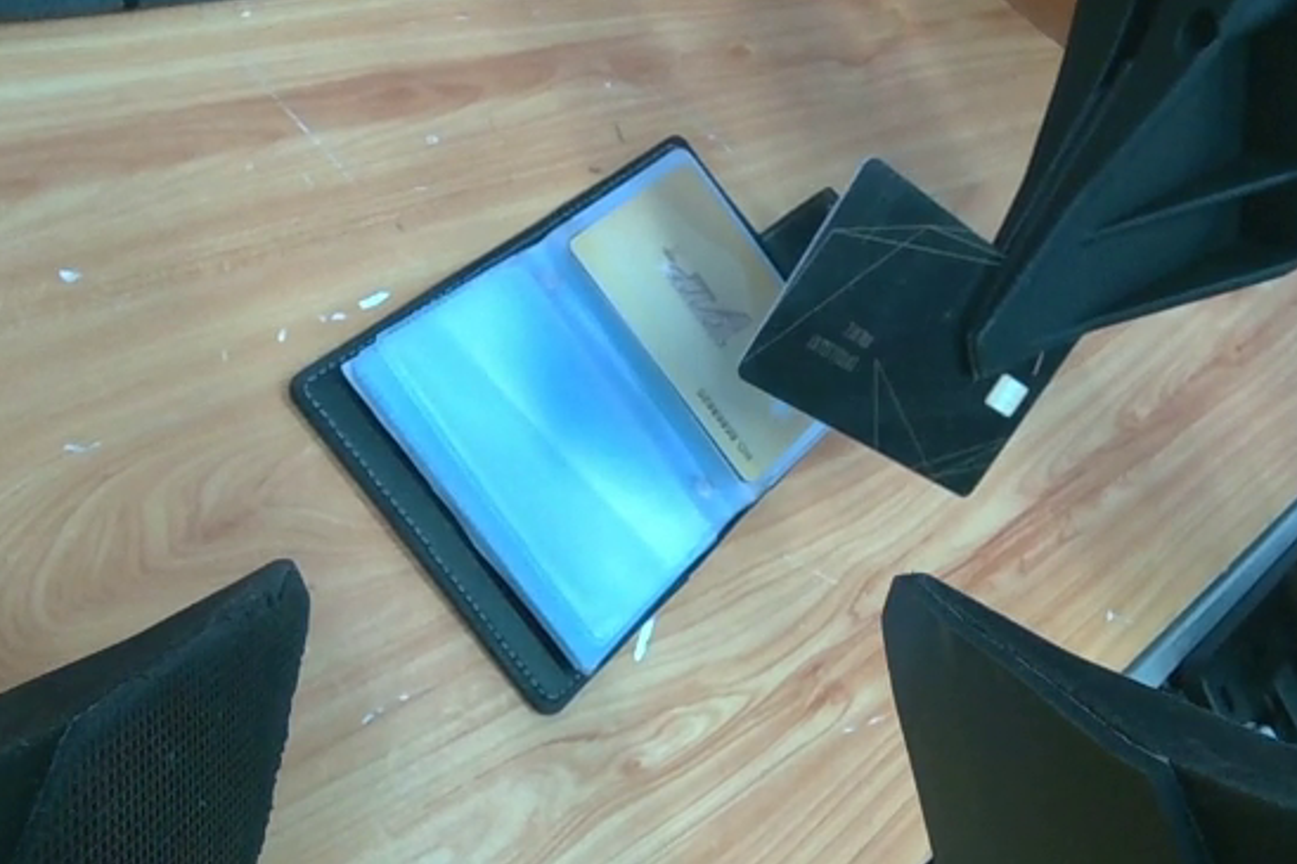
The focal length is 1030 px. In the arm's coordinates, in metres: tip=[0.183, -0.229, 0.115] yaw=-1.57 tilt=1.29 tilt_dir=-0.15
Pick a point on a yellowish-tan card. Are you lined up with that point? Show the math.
Yellowish-tan card: at (694, 311)
Spot straight below the gripper: (378, 692)
Offset right in the image ≈ 0.075 m
Offset up in the image ≈ 0.114 m
Image right, in the arm's axes = (cos(yaw), sin(yaw)) = (cos(-1.57), sin(-1.57)) = (0.001, -1.000)
Image up, in the arm's axes = (-sin(yaw), cos(yaw)) = (1.000, 0.001)
Move = offset right × image right + offset up × image up = 0.075 × (0.001, -1.000) + 0.114 × (1.000, 0.001) = (0.114, -0.075) m
Target = tip + move = (0.183, -0.229) + (0.114, -0.075) = (0.297, -0.304) m
Distance to move = √(0.114² + (-0.075)²) = 0.136 m
Lined up (within 0.02 m)? 0.136 ≥ 0.02, so no
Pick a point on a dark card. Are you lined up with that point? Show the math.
Dark card: at (879, 325)
Spot straight below the gripper: (378, 692)
Offset right in the image ≈ 0.082 m
Offset up in the image ≈ 0.079 m
Image right, in the arm's axes = (cos(yaw), sin(yaw)) = (cos(-1.57), sin(-1.57)) = (0.001, -1.000)
Image up, in the arm's axes = (-sin(yaw), cos(yaw)) = (1.000, 0.001)
Move = offset right × image right + offset up × image up = 0.082 × (0.001, -1.000) + 0.079 × (1.000, 0.001) = (0.079, -0.082) m
Target = tip + move = (0.183, -0.229) + (0.079, -0.082) = (0.262, -0.311) m
Distance to move = √(0.079² + (-0.082)²) = 0.114 m
Lined up (within 0.02 m)? 0.114 ≥ 0.02, so no
